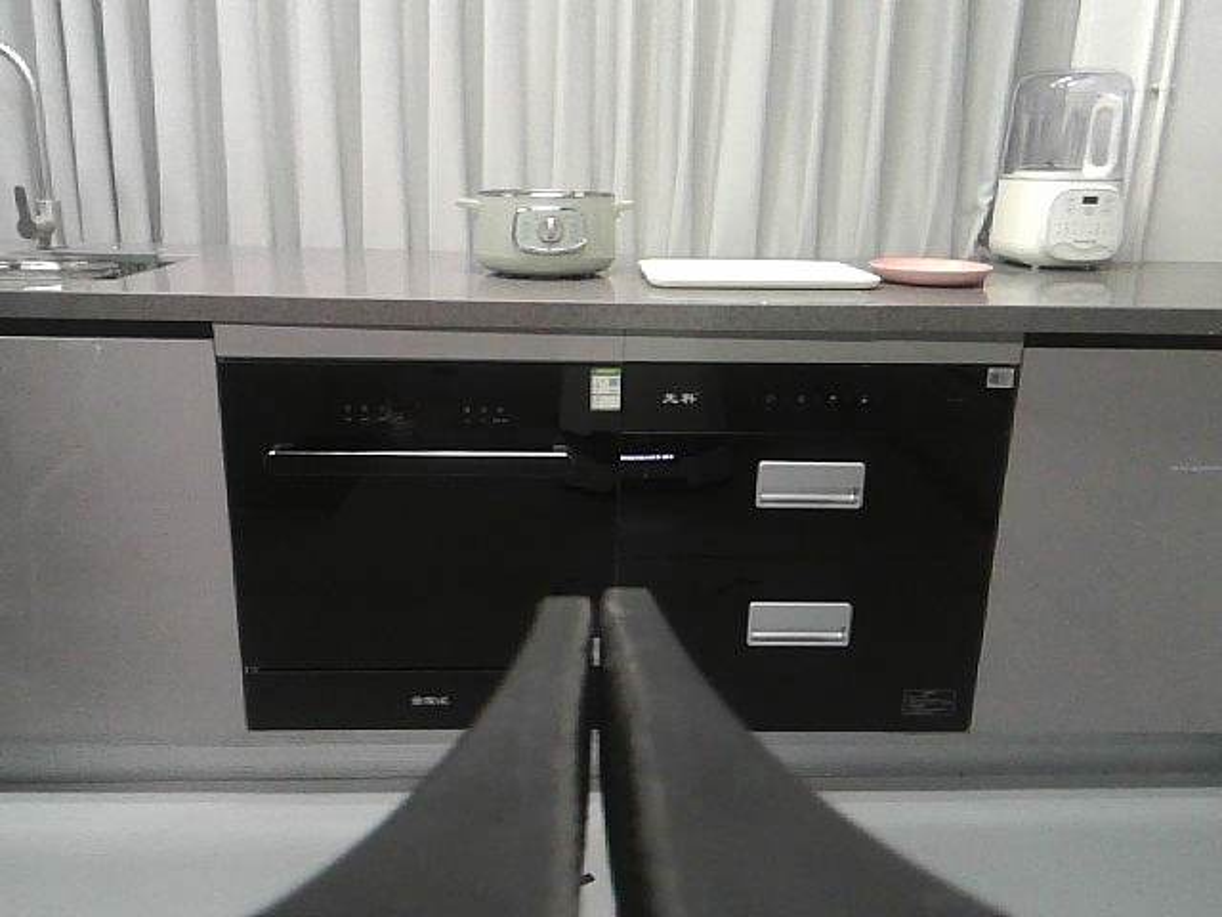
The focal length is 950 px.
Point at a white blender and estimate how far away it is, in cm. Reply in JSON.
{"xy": [1062, 170], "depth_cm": 181.3}
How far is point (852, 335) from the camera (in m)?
1.39
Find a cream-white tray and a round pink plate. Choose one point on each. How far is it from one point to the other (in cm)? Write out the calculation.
Cream-white tray: at (760, 272), depth ≈ 164.5 cm
Round pink plate: at (928, 272), depth ≈ 153.2 cm
Gap in the image plane ≈ 24.9 cm
Depth gap = 164.5 - 153.2 = 11.3 cm
Distance = √(gap in the image plane² + depth gap²) = √(24.9² + 11.3²) = 27.3 cm
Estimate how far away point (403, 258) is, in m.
1.82
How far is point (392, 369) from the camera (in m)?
1.38
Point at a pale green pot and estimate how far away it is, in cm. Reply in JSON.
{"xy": [547, 232], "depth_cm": 151.0}
